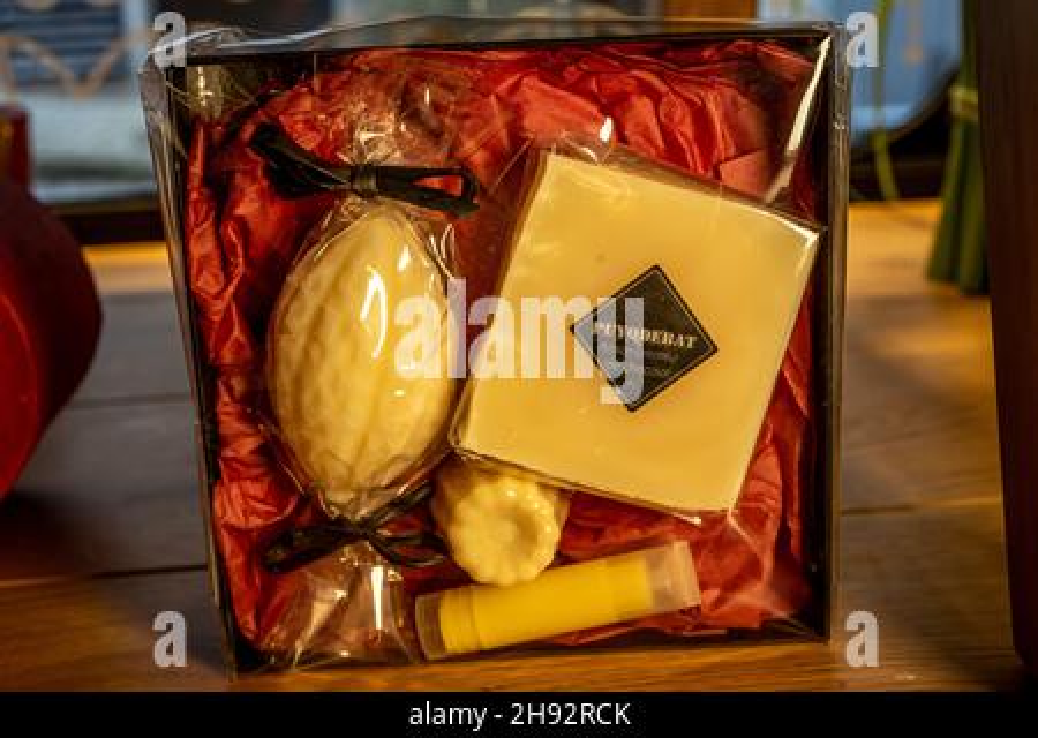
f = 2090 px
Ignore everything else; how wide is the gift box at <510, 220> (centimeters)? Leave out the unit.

16.1

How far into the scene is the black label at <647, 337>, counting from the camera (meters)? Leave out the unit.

0.501

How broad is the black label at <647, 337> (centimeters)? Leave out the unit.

2.6

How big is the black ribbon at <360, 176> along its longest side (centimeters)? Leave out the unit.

5.4

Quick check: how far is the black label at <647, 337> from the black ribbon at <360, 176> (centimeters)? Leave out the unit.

7.9

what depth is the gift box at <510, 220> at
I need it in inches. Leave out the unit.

19.9

